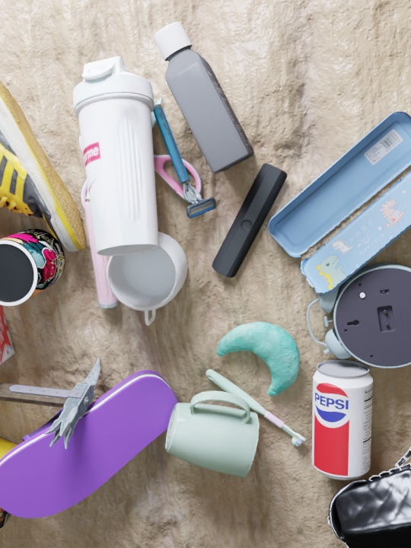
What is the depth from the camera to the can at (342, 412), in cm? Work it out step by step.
Edge pixels: (342, 359), (342, 480)
True size across the view: about 14.7 cm
Size in the image = 480 - 359 = 121 px
Focal length: about 700 px
Distance from the camera = focal length * true size / size in the image = 700 * 14.7 / 121 = 85.0 cm
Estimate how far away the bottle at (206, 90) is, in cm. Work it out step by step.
Edge pixels: (163, 26), (234, 165)
True size across the view: about 18.0 cm
Size in the image = sqrt((234 - 163)^2 + (165 - 26)^2) = 156 px
Distance from the camera = focal length * true size / size in the image = 700 * 18.0 / 156 = 80.8 cm
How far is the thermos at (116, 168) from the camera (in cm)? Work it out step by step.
Edge pixels: (111, 57), (118, 254)
True size across the view: about 22.6 cm
Size in the image = sqrt((118 - 111)^2 + (254 - 57)^2) = 197 px
Distance from the camera = focal length * true size / size in the image = 700 * 22.6 / 197 = 80.3 cm
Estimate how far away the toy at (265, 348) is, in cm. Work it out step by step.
Edge pixels: (230, 330), (295, 380)
True size across the view: about 10.3 cm
Size in the image = sqrt((295 - 230)^2 + (380 - 330)^2) = 82 px
Distance from the camera = focal length * true size / size in the image = 700 * 10.3 / 82 = 87.9 cm
